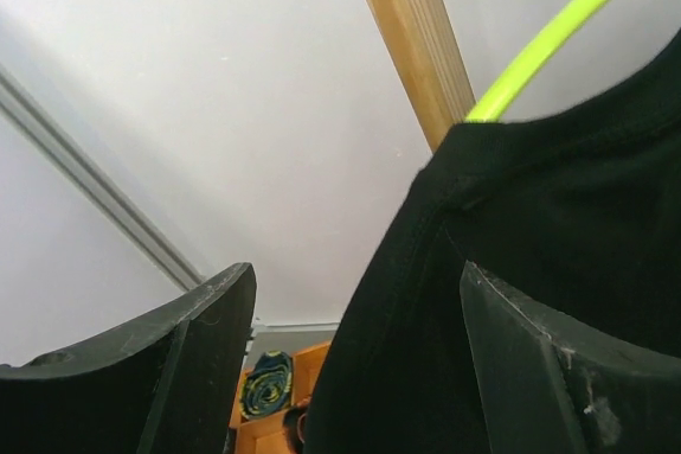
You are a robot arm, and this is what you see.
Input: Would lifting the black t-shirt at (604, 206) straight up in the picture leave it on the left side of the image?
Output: No.
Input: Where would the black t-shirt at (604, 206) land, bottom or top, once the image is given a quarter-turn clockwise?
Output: Bottom.
